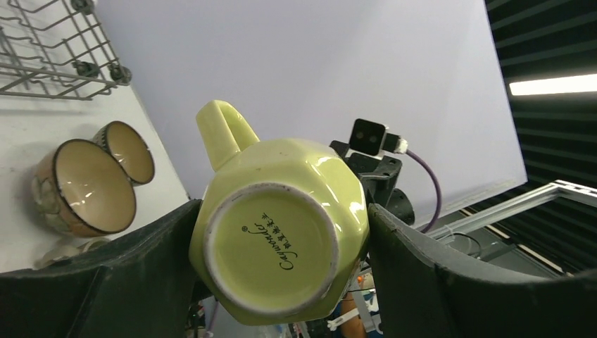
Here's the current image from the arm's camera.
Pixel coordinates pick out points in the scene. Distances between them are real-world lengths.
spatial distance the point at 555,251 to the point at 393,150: 385.6 centimetres
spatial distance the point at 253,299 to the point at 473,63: 97.1 centimetres
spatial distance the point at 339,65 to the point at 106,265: 81.7 centimetres
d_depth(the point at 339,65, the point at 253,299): 70.5 centimetres
